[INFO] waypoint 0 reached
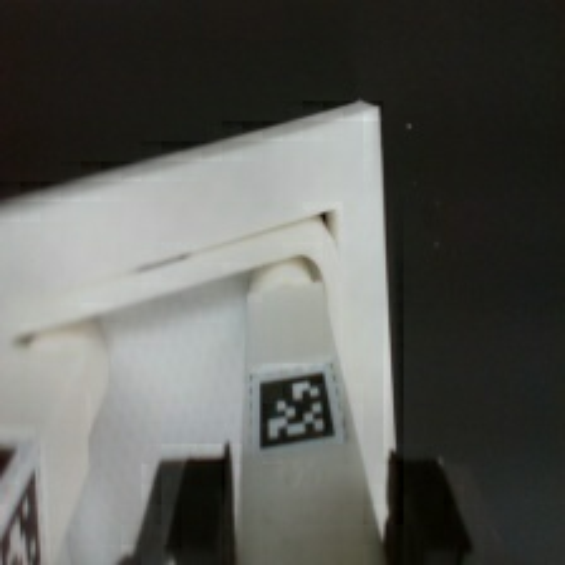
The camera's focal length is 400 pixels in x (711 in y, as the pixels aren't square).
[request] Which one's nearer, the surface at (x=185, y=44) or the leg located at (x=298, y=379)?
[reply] The leg located at (x=298, y=379)
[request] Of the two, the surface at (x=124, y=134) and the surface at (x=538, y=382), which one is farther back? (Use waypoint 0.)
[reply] The surface at (x=538, y=382)
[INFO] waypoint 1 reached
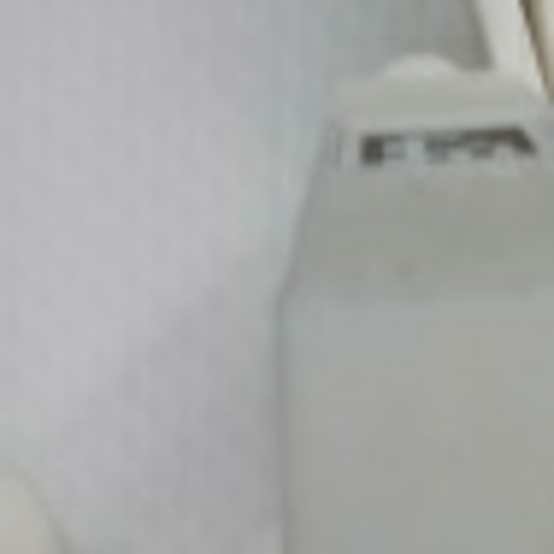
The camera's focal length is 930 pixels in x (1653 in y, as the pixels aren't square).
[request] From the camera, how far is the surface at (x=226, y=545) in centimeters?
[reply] About 20.3 cm
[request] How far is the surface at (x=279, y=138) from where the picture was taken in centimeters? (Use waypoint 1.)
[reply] About 19.4 cm
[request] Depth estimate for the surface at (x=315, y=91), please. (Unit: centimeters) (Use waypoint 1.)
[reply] About 19.2 cm
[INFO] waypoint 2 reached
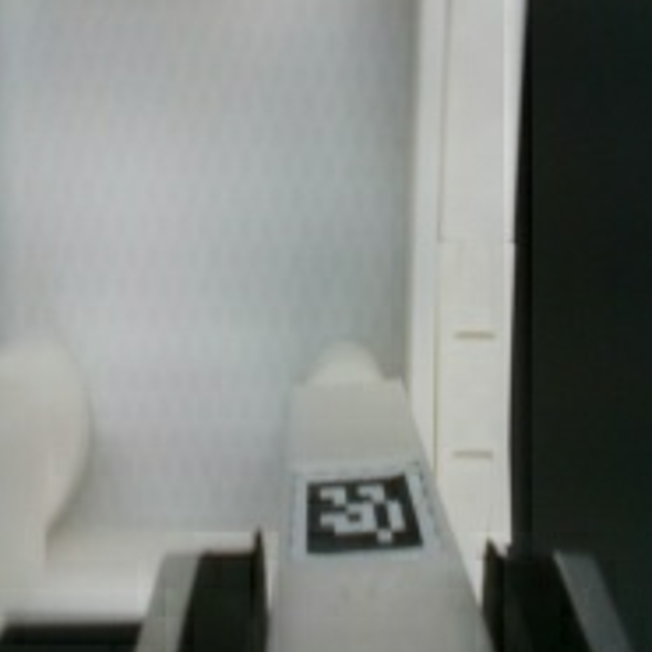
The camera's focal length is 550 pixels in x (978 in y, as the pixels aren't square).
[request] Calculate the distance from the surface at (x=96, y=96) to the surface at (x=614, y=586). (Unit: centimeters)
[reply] About 19.9 cm
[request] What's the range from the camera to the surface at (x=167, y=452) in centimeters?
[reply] About 19.4 cm
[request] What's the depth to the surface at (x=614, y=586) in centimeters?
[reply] About 19.5 cm
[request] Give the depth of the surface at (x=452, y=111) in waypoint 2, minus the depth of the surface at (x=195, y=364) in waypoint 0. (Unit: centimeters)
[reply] -4.5 cm
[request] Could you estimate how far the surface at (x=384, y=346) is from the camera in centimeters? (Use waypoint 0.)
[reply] About 18.0 cm
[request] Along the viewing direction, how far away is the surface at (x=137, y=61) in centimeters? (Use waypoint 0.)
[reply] About 17.9 cm
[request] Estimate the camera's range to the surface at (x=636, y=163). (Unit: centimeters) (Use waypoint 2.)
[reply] About 18.1 cm
